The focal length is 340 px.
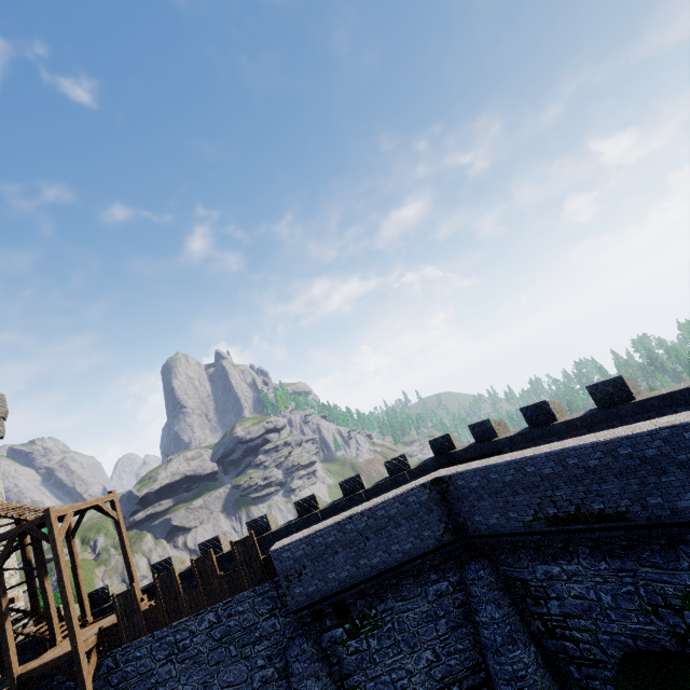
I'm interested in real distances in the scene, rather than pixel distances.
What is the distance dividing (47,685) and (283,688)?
423 inches

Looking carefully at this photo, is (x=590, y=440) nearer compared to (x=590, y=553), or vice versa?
(x=590, y=440)

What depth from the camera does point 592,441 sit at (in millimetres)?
10953

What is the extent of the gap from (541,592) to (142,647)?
1731 cm

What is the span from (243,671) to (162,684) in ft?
12.1

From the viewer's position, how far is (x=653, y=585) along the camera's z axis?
1073cm

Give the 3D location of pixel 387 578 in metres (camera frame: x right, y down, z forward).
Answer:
(1.83, 10.04, 14.84)

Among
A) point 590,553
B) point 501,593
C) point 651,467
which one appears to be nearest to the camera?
point 651,467

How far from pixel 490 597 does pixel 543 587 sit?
2092 mm

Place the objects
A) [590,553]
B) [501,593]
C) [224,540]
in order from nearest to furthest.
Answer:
[590,553], [501,593], [224,540]

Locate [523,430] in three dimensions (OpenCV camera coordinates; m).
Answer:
(8.58, 4.12, 16.59)

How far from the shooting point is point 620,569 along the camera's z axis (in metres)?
11.3

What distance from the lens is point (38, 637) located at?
55.4 feet

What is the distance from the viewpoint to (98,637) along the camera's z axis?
51.2 ft

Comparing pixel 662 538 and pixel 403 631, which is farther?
pixel 403 631

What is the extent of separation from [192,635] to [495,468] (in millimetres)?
15251

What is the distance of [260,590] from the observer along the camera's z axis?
1559 cm

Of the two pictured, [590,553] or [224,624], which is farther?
[224,624]

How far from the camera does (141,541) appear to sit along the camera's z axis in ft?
255

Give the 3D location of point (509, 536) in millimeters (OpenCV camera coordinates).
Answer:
(6422, 7475, 13477)

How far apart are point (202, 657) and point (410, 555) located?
33.7 feet

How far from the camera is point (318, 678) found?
46.3ft

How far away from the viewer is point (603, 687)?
10.9m
